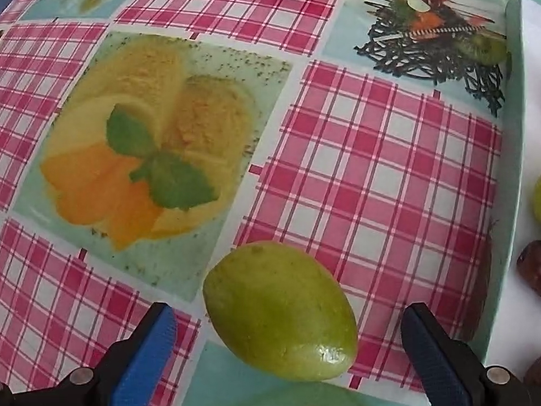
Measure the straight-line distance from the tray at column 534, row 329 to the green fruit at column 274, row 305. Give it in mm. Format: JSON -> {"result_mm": 114}
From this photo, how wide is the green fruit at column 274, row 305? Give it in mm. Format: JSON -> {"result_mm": 37}
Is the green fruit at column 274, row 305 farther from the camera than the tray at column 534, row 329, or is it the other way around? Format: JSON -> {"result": "tray"}
